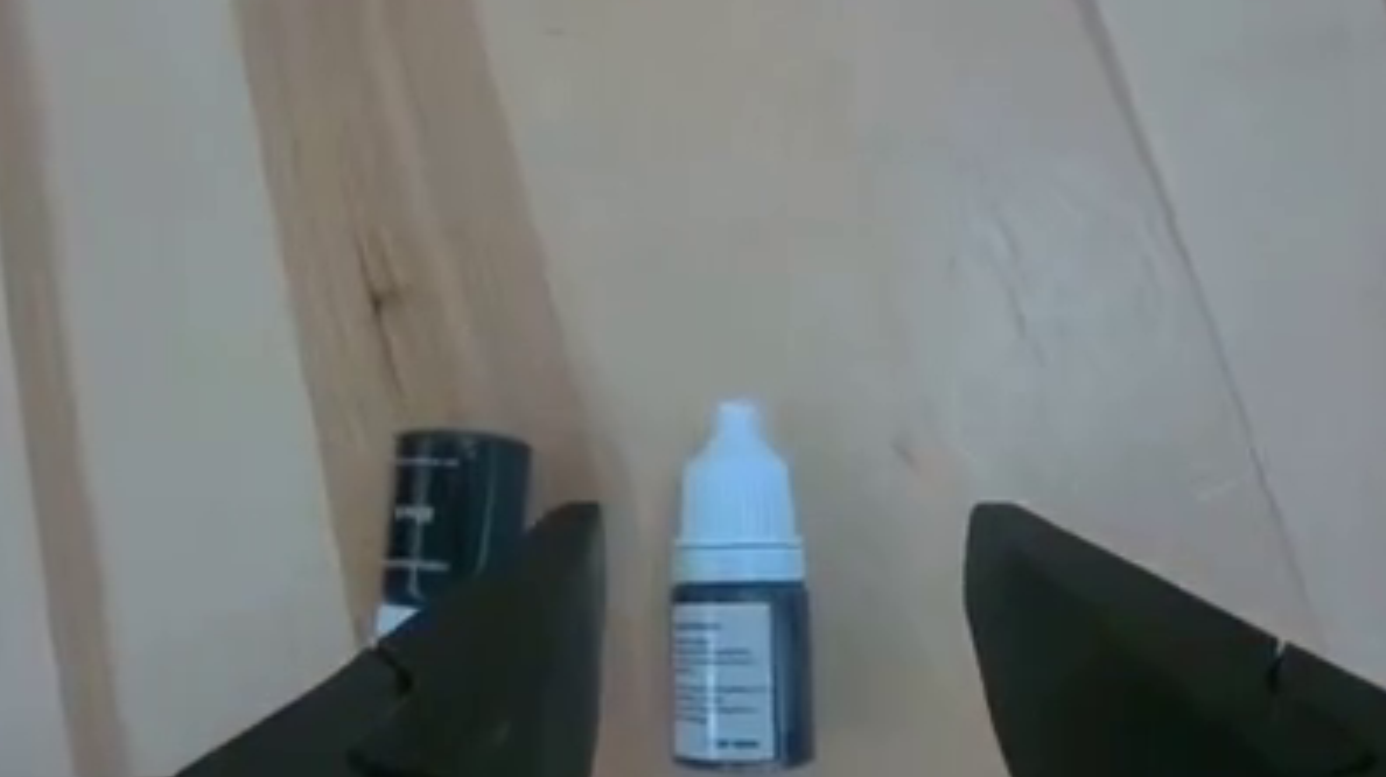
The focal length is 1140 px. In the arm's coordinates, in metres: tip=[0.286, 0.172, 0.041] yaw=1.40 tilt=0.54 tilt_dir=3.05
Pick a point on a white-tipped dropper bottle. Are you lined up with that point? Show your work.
White-tipped dropper bottle: at (736, 638)
Going straight down, the gripper lands at: (775, 548)
Offset right in the image ≈ -0.005 m
Offset up in the image ≈ -0.011 m
Image right, in the arm's axes = (cos(yaw), sin(yaw)) = (cos(1.40), sin(1.40)) = (0.170, 0.985)
Image up, in the arm's axes = (-sin(yaw), cos(yaw)) = (-0.985, 0.170)
Move = offset right · image right + offset up · image up = -0.005 · (0.170, 0.985) + (-0.011) · (-0.985, 0.170) = (0.010, -0.007) m
Goal = tip + move = (0.286, 0.172) + (0.010, -0.007) = (0.296, 0.165) m
Length of the move = √(0.010² + (-0.007)²) = 0.012 m
Lined up (within 0.02 m)? 0.012 < 0.02, so yes
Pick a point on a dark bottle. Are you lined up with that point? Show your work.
Dark bottle: at (453, 533)
Going straight down, the gripper lands at: (775, 548)
Offset right in the image ≈ -0.043 m
Offset up in the image ≈ 0.002 m
Image right, in the arm's axes = (cos(yaw), sin(yaw)) = (cos(1.40), sin(1.40)) = (0.170, 0.985)
Image up, in the arm's axes = (-sin(yaw), cos(yaw)) = (-0.985, 0.170)
Move = offset right · image right + offset up · image up = -0.043 · (0.170, 0.985) + 0.002 · (-0.985, 0.170) = (-0.009, -0.042) m
Goal = tip + move = (0.286, 0.172) + (-0.009, -0.042) = (0.277, 0.130) m
Length of the move = √((-0.009)² + (-0.042)²) = 0.043 m
Lined up (within 0.02 m)? 0.043 ≥ 0.02, so no
